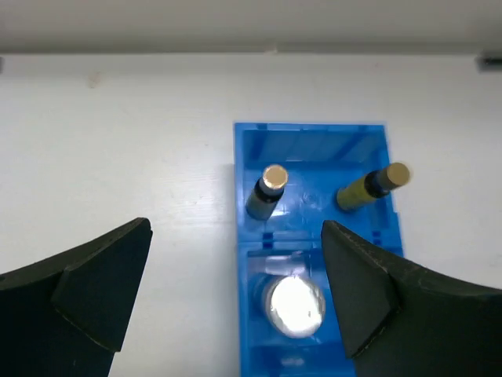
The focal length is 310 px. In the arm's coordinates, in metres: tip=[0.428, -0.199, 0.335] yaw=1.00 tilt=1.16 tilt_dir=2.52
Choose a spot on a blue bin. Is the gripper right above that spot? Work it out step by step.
Blue bin: at (323, 156)
Where the gripper would land: (217, 261)
Gap right in the picture ≈ 0.162 m
Gap up in the picture ≈ 0.161 m
Picture right, in the arm's axes = (cos(yaw), sin(yaw)) = (cos(1.00), sin(1.00)) = (0.540, 0.841)
Picture up, in the arm's axes = (-sin(yaw), cos(yaw)) = (-0.841, 0.540)
Move = gap right × picture right + gap up × picture up = 0.162 × (0.540, 0.841) + 0.161 × (-0.841, 0.540) = (-0.048, 0.223) m
New position = tip + move = (0.428, -0.199) + (-0.048, 0.223) = (0.380, 0.024) m
Length of the move = √((-0.048)² + 0.223²) = 0.228 m
Lined up (within 0.02 m)? 0.228 ≥ 0.02, so no
